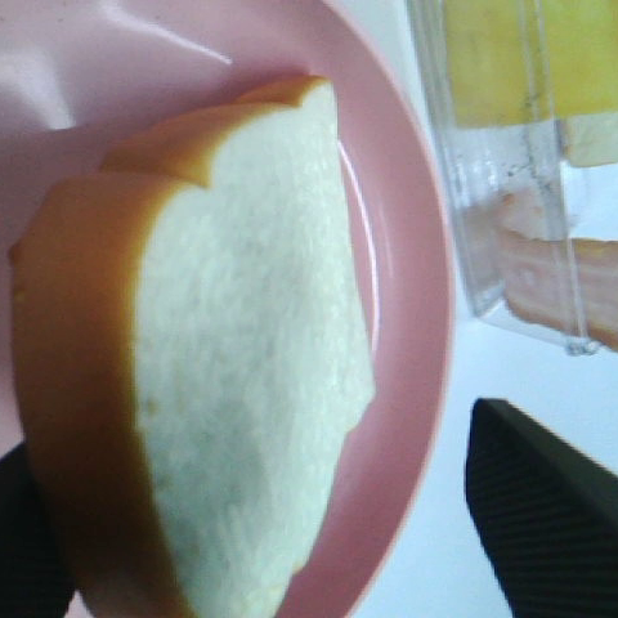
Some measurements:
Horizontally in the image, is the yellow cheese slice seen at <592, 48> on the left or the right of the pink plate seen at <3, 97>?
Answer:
Right
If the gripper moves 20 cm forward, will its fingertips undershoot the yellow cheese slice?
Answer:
No
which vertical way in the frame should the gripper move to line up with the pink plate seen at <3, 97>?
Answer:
Up
